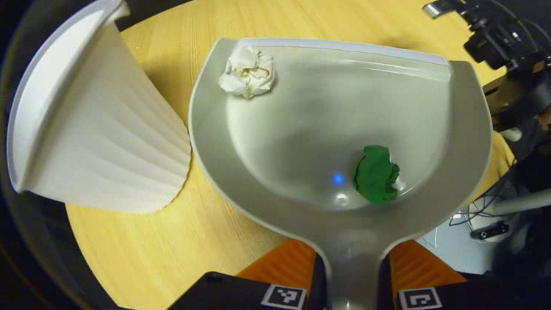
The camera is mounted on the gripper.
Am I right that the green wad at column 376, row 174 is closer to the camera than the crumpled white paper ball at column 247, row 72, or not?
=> Yep
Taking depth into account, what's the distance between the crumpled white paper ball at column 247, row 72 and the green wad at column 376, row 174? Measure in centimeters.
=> 11.2
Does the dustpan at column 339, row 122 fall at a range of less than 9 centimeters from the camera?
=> Nope
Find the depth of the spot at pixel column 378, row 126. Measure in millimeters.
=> 139
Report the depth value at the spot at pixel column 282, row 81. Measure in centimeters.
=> 15.5
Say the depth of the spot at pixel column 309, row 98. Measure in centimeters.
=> 15.1
